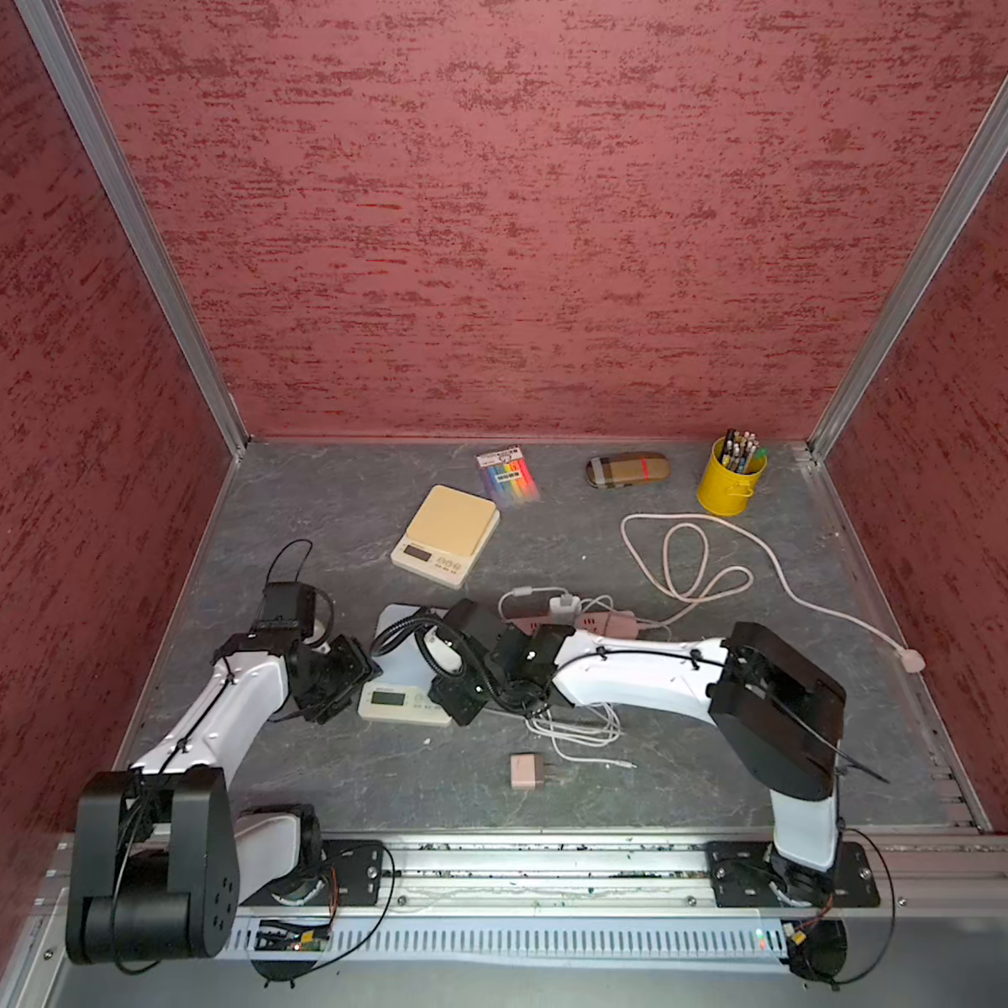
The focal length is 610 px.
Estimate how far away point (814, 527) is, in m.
1.111
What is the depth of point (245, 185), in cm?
87.7
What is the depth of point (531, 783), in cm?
80.9
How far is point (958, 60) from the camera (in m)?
0.762
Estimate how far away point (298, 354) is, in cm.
110.8
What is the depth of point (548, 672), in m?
0.616
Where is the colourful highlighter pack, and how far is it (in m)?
(507, 480), 1.156 m
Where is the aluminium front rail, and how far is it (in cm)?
(433, 876), 76.7 cm
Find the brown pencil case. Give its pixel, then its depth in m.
(616, 469), 1.161 m
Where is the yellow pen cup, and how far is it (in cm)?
(733, 466), 102.3 cm
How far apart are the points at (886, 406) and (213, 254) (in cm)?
116.5
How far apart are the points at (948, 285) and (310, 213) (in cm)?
96.9
